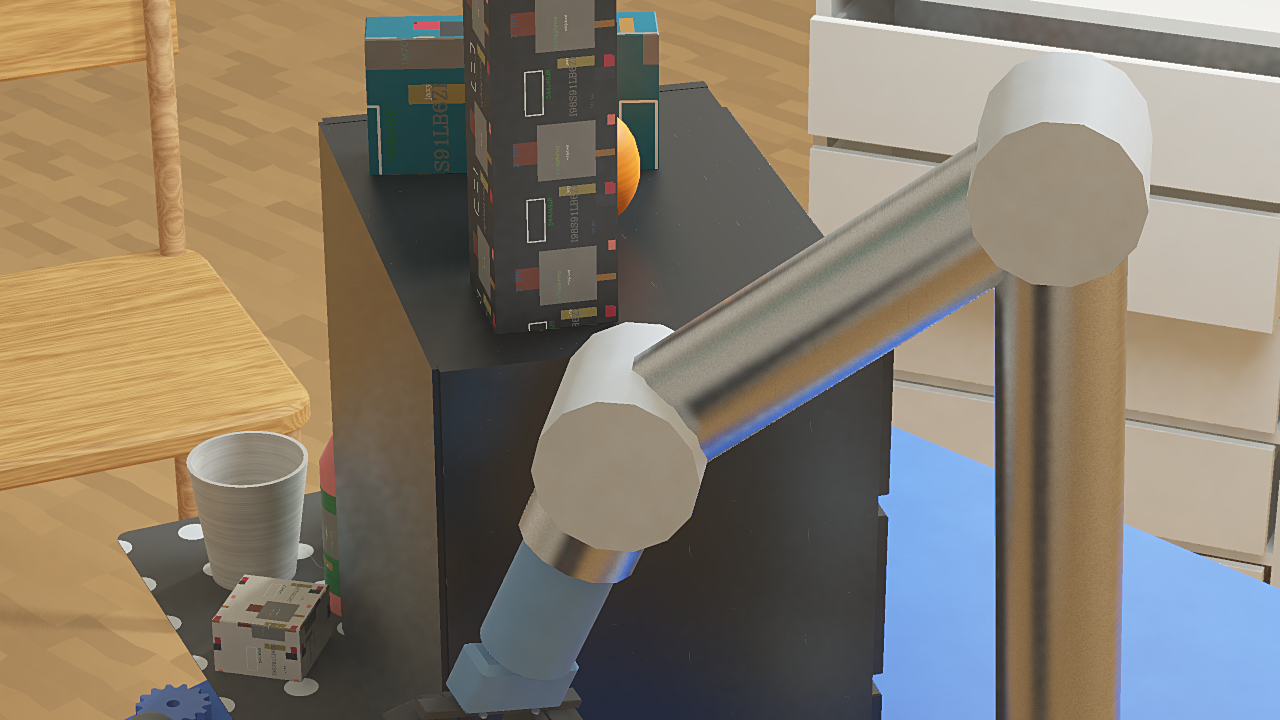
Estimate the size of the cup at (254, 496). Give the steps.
Physical size ≈ 10.6 cm
Edge pixels: (242, 431), (269, 577)
Size in the image = sqrt((269 - 242)^2 + (577 - 431)^2) = 148 px
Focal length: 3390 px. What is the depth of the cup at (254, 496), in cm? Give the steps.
Distance from the camera = focal length * physical size / size in the image = 3390 * 10.6 / 148 = 242.8 cm
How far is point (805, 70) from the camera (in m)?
5.299
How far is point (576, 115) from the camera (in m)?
1.800
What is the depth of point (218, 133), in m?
5.072
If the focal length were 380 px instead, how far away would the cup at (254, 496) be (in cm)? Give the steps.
Distance from the camera = focal length * physical size / size in the image = 380 * 10.6 / 148 = 27.2 cm
